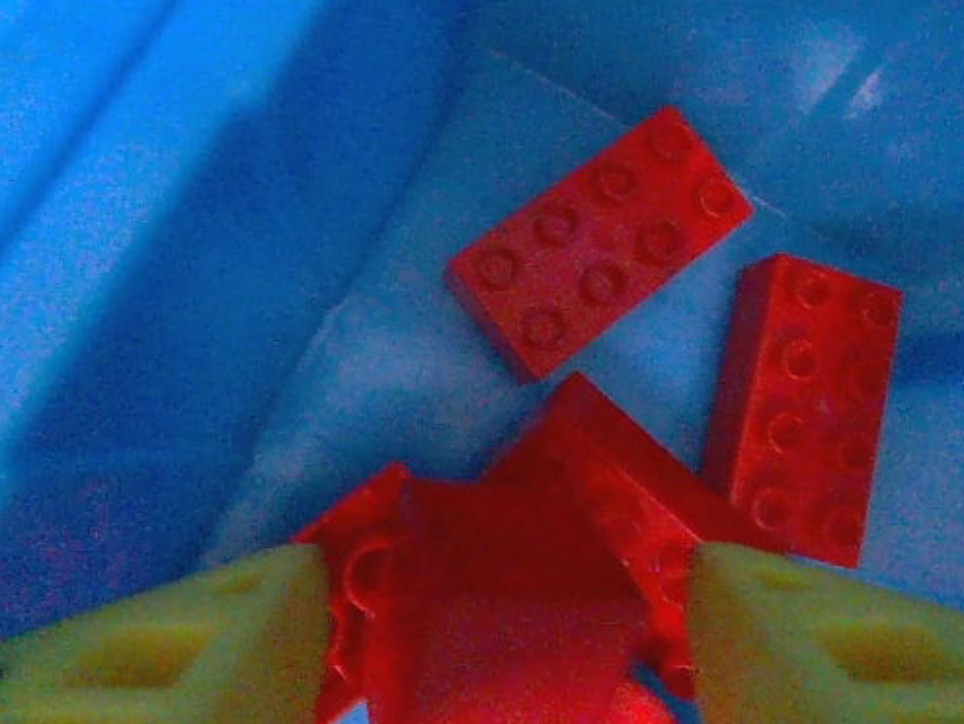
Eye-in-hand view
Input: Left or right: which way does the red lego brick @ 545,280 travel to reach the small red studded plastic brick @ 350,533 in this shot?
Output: left
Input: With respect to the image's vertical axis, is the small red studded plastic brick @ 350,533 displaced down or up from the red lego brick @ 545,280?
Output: down
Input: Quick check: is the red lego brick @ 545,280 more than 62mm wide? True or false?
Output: false
